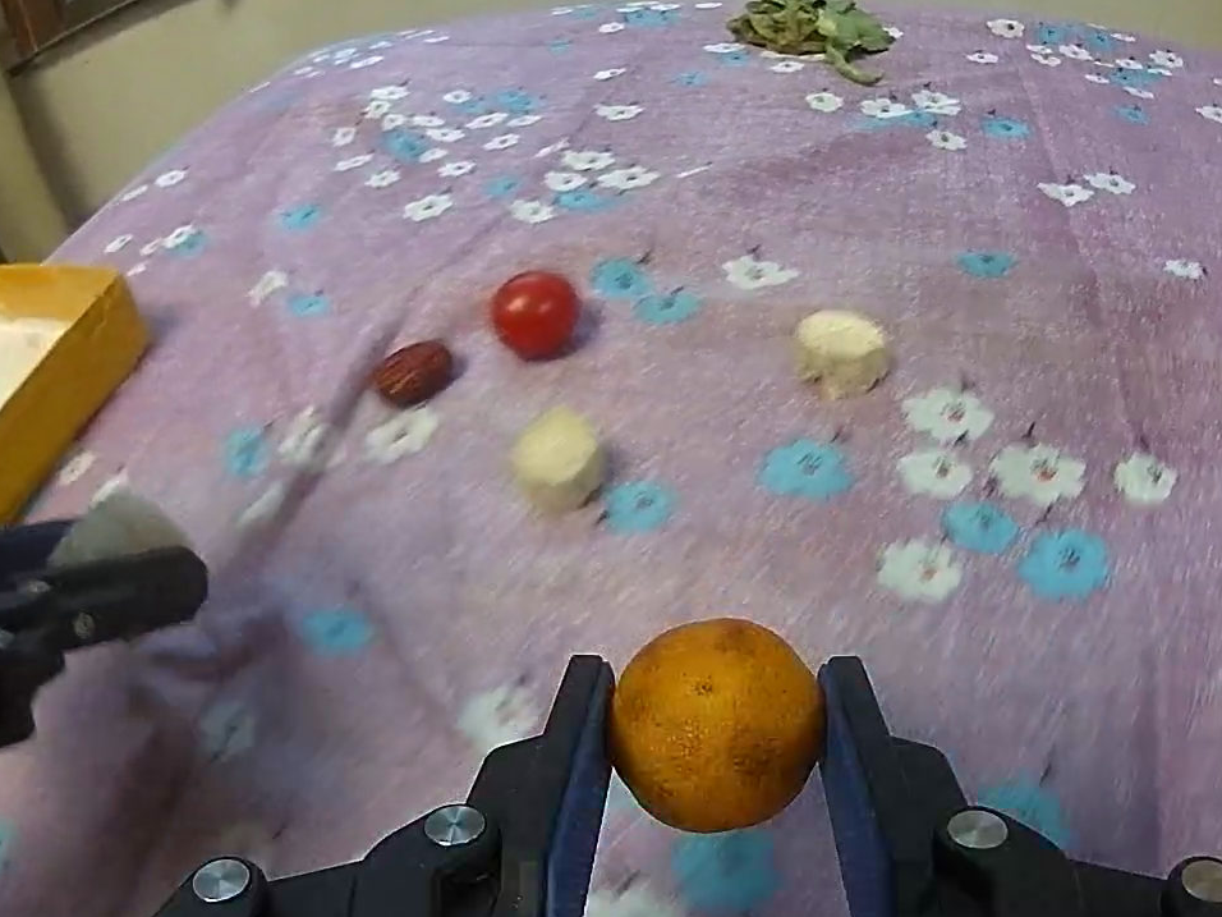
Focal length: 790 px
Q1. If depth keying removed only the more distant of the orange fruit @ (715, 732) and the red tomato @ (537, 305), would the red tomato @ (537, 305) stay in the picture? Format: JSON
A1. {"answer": "no"}

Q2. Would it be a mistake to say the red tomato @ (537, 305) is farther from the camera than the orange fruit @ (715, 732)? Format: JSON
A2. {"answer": "no"}

